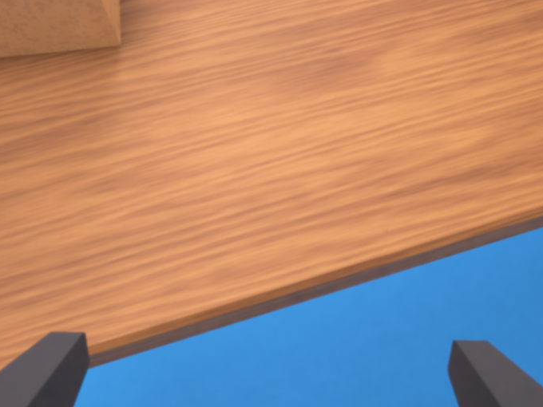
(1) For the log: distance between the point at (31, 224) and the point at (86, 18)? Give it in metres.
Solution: It's about 0.060 m.
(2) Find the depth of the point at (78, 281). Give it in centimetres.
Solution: Roughly 13.7 cm.
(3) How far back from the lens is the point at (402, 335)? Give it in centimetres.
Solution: I'd estimate 86.0 cm.
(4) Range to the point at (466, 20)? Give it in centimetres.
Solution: 16.4 cm from the camera.
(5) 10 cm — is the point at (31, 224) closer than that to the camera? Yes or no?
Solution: No.
